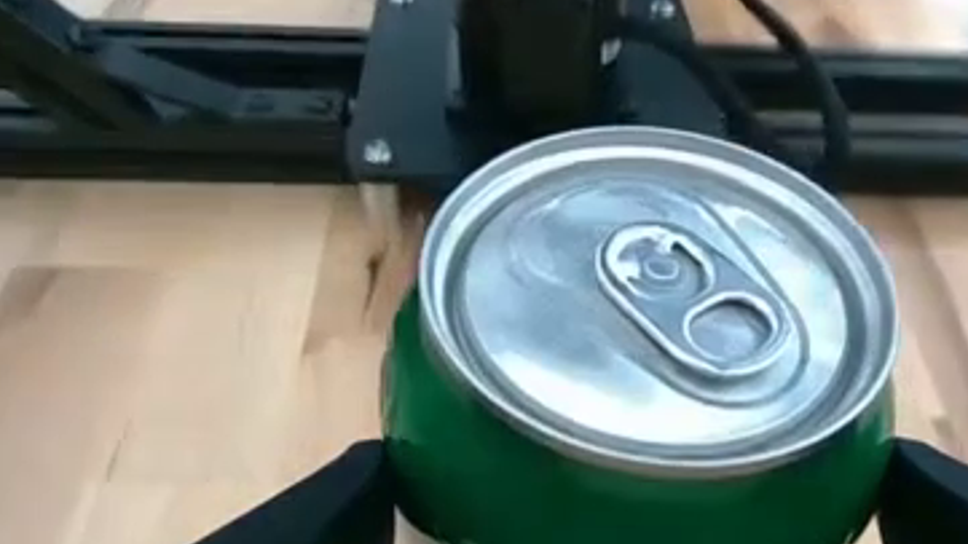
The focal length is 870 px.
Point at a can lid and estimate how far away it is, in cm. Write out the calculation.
Position in the image: (660, 296)
Endpoints: (428, 244), (891, 359)
Size in pixels = √((891 − 428)² + (359 − 244)²) = 477 px
True size ≈ 5.3 cm
Distance = focal length × true size / size in pixels = 870 × 5.3 / 477 = 9.7 cm
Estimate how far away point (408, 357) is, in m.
0.097
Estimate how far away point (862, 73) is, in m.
0.343
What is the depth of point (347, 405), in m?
0.237
